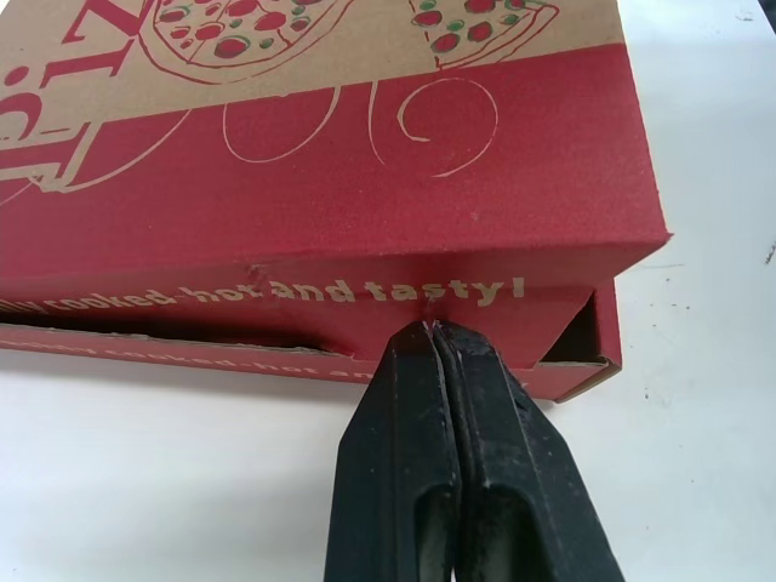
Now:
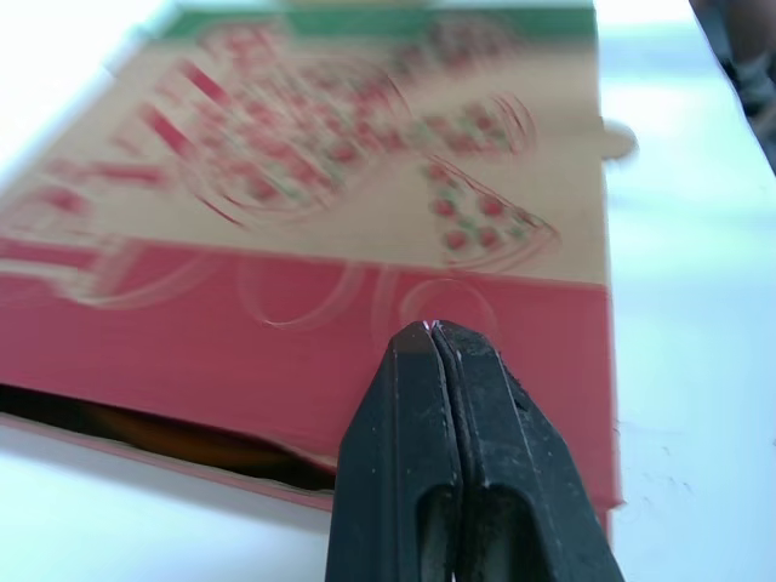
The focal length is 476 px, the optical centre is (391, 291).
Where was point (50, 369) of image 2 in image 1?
[43, 273]
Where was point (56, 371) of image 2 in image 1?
[50, 274]
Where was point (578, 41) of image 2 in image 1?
out of view
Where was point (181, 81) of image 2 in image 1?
out of view
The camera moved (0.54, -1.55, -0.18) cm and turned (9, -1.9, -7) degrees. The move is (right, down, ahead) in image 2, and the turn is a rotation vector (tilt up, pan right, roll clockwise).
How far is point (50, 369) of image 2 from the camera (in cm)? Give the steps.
Same point in image 1: (43, 273)
Lens distortion: small
Corrected for the turn = (43, 273) rotated by (-9, 1.9, 7) degrees = (67, 307)
Parallax in y = 307 - 369 = -62 px
Pixels from centre = 307 - 291 = 16 px
Depth = (focal length * move down - pixels from centre * move ahead) / parallax = (476 * (-1.55) - 16 * (-0.18)) / (-62) = (-737.8 - (-2.88)) / (-62) = -734.92 / (-62) = 11.9 cm
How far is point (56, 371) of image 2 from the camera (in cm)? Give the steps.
Same point in image 1: (50, 274)
Lens distortion: small
Corrected for the turn = (50, 274) rotated by (-9, 1.9, 7) degrees = (73, 309)
Parallax in y = 309 - 371 = -62 px
Pixels from centre = 309 - 291 = 18 px
Depth = (focal length * move down - pixels from centre * move ahead) / parallax = (476 * (-1.55) - 18 * (-0.18)) / (-62) = (-737.8 - (-3.24)) / (-62) = -734.56 / (-62) = 11.8 cm
